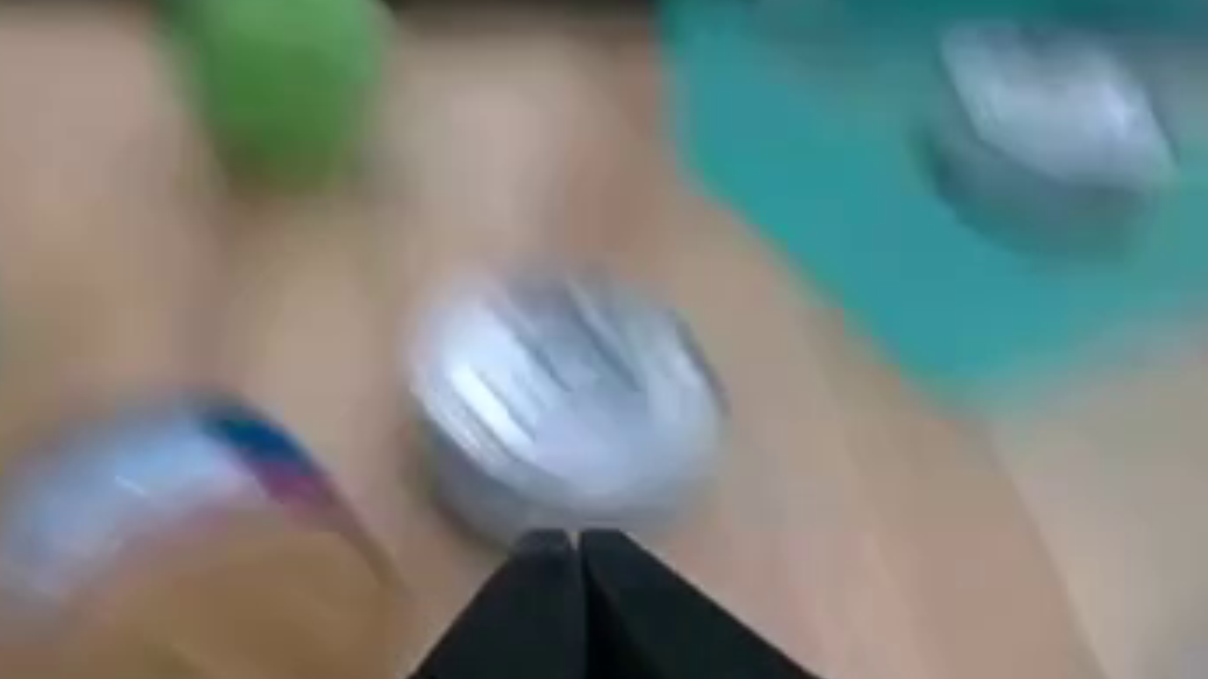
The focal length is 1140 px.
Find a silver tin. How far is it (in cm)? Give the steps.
Pixel: (565, 383)
Edge pixels: (422, 420), (714, 388)
Size in pixels = sqrt((714 - 422)^2 + (420 - 388)^2) = 294 px
Real size: about 8.0 cm
Depth = focal length * real size / size in pixels = 1140 * 8.0 / 294 = 31.0 cm
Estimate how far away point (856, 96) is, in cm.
47.5
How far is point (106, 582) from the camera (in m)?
0.227
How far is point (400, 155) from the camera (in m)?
0.437
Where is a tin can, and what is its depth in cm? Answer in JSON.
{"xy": [197, 603], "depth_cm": 23.1}
